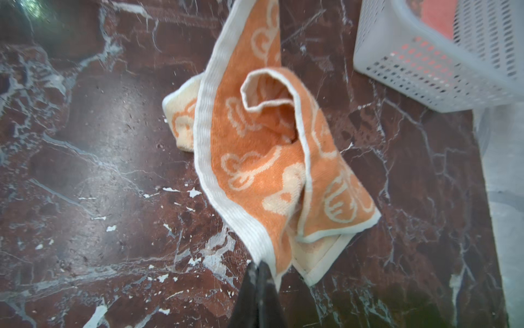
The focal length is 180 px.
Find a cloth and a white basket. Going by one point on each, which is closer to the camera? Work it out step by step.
Cloth: at (282, 188), depth ~ 12.8 cm
White basket: at (464, 73), depth ~ 21.9 cm
Compare the depths: 12.8 < 21.9
Closer: cloth
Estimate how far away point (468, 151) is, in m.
0.330
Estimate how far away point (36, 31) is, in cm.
19.6
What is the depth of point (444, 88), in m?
0.260
